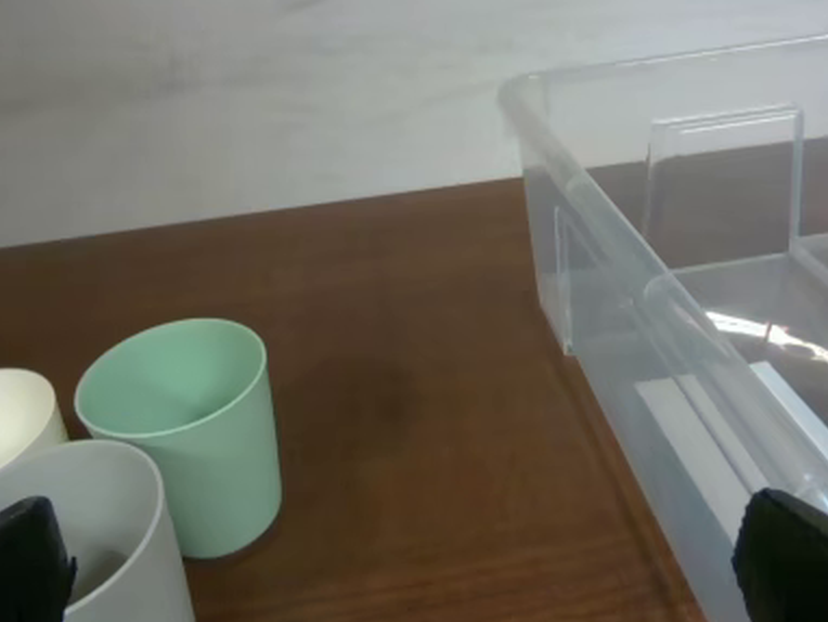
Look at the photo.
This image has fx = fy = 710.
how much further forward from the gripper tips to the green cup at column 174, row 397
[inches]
7.9 in
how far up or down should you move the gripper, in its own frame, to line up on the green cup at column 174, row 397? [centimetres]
down: 12.0 cm
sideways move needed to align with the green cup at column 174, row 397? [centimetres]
left: 11.0 cm
